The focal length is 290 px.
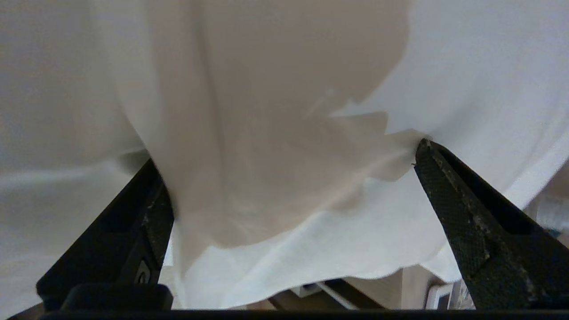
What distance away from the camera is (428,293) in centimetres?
44.1
